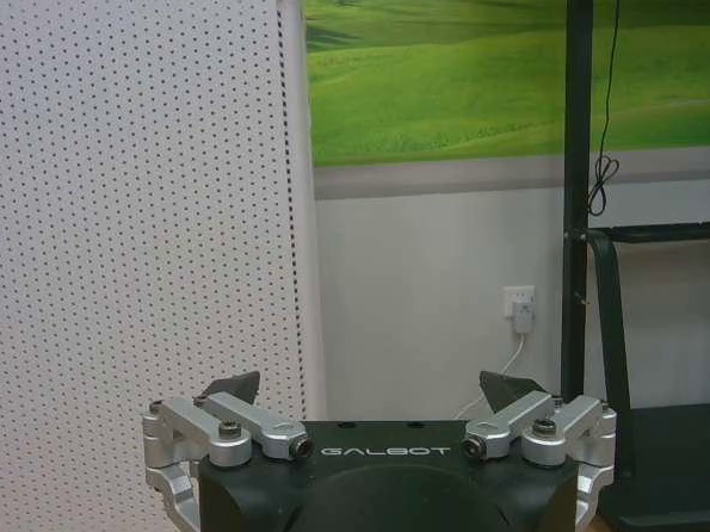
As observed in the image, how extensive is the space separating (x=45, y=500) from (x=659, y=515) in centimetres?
108.0

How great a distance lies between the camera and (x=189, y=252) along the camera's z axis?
70.6cm

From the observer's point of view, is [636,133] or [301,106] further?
[636,133]

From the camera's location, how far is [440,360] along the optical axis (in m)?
1.291

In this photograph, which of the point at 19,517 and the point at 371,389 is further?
the point at 371,389

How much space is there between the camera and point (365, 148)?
3.975 feet

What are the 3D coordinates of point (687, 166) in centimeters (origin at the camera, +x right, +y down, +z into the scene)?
(87.1, -26.1, 123.7)

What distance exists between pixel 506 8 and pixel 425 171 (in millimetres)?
443

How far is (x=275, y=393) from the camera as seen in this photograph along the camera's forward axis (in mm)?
739

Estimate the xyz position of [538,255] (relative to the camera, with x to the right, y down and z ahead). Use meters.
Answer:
(0.490, -0.027, 1.259)

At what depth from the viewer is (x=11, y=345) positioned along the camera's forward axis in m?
0.716

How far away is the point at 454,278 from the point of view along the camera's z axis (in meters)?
1.262

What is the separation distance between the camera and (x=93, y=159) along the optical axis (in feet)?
2.243

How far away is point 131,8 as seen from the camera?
65.9 cm

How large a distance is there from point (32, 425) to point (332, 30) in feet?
3.462

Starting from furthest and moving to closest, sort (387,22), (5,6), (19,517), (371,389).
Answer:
1. (371,389)
2. (387,22)
3. (19,517)
4. (5,6)

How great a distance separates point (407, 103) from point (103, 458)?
3.326 feet
